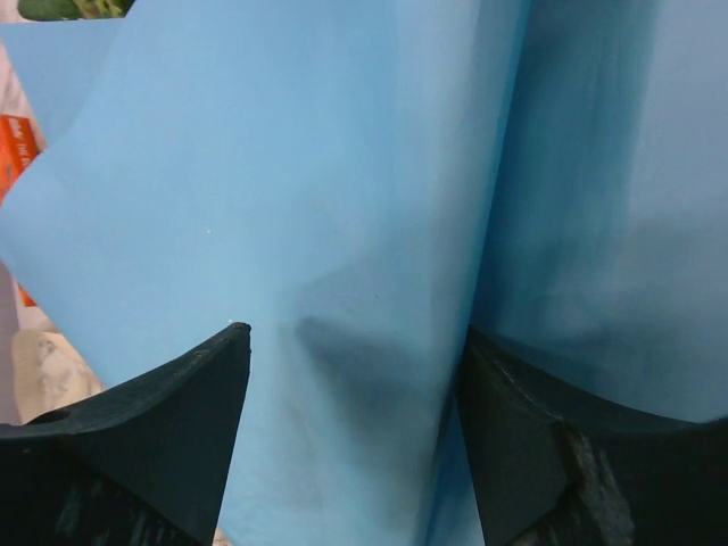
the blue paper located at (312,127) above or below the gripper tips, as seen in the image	above
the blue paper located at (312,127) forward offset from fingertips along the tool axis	49 mm
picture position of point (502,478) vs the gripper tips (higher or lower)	lower
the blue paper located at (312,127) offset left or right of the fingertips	left: 11 mm
